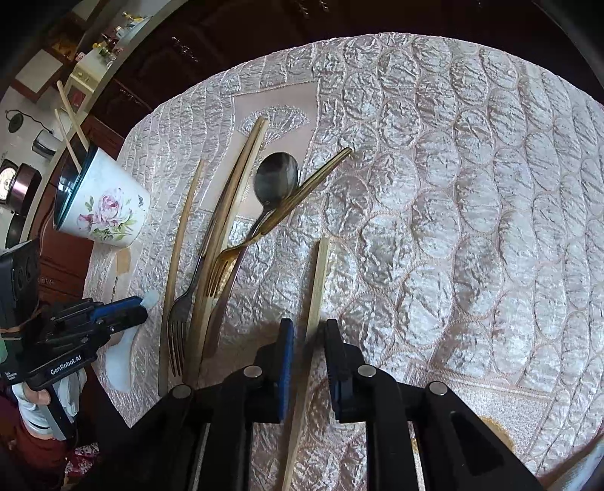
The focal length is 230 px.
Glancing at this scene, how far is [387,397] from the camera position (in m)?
0.063

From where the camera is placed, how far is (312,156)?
157 mm

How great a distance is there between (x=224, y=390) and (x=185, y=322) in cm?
11.6

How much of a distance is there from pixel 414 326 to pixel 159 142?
379 mm

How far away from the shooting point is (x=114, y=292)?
236 millimetres

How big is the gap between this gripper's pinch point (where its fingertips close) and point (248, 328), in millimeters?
40

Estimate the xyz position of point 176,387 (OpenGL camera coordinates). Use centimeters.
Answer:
(-4.5, -4.2, -6.6)

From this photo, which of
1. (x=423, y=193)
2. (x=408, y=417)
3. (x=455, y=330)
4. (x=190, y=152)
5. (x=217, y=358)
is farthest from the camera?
(x=190, y=152)

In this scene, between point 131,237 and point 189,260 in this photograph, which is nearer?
point 189,260

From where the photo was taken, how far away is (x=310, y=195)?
152 millimetres

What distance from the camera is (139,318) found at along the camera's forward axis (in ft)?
0.557

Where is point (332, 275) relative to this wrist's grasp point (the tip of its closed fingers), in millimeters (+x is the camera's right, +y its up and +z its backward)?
(15, 33, -2)

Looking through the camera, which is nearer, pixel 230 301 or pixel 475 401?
pixel 475 401

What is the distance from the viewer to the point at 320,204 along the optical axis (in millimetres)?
147

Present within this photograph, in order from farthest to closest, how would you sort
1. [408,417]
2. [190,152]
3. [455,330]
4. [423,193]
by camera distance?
[190,152] > [423,193] > [455,330] > [408,417]

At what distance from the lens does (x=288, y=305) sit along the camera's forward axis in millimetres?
137

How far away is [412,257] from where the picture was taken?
11.6cm

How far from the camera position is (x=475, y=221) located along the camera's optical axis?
105mm

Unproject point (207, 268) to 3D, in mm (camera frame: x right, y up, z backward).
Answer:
(-72, 0, -162)

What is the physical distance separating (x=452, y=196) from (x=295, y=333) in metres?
0.124

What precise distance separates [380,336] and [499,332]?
66mm

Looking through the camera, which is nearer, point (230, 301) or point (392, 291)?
point (392, 291)

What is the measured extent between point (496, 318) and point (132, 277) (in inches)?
13.01

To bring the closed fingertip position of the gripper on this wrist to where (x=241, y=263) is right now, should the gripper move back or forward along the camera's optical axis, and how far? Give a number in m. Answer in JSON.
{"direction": "forward", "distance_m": 0.030}

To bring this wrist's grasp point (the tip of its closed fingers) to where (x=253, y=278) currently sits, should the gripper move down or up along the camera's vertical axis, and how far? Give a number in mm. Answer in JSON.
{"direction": "up", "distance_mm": 30}

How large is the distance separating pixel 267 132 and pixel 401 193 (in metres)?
0.129

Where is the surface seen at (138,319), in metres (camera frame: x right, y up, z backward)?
(-0.150, -0.046, -0.169)
